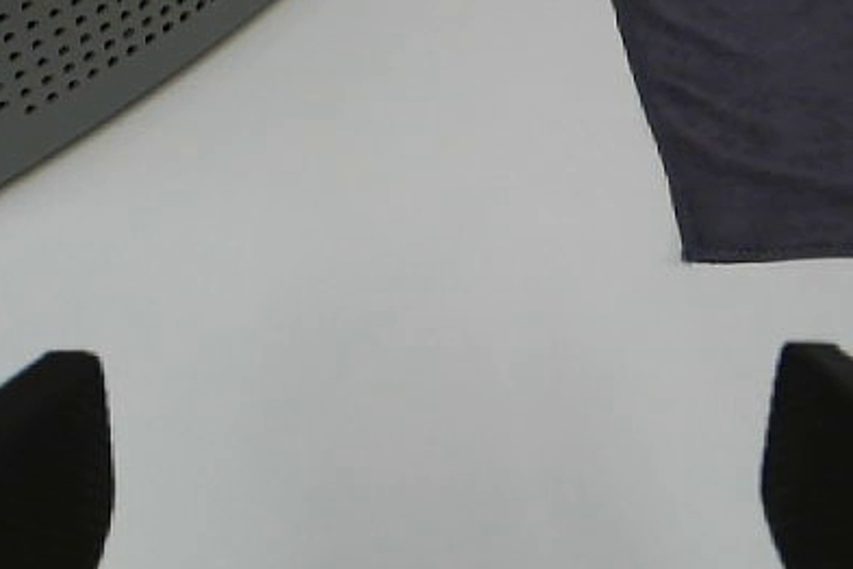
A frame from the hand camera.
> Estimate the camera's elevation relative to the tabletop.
Around 36.6 cm.
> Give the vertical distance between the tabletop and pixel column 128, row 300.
Around 0.0 cm.
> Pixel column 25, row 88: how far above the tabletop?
Around 5.1 cm.
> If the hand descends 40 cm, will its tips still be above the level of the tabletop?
No.
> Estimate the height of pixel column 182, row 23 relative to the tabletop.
Around 3.3 cm.
